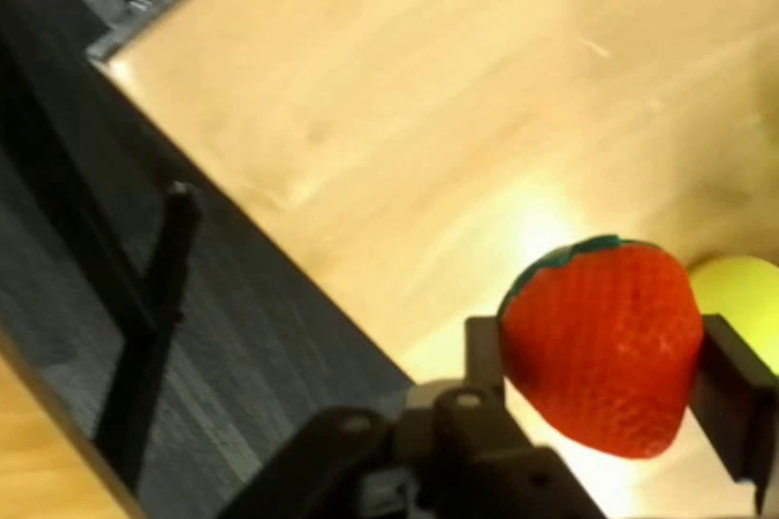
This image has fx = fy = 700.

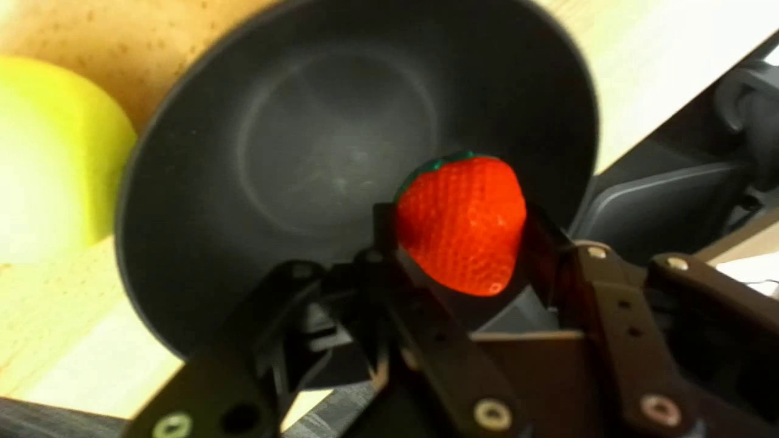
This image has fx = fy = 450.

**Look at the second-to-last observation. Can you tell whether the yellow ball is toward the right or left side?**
Right

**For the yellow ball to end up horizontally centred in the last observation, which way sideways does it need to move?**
Right

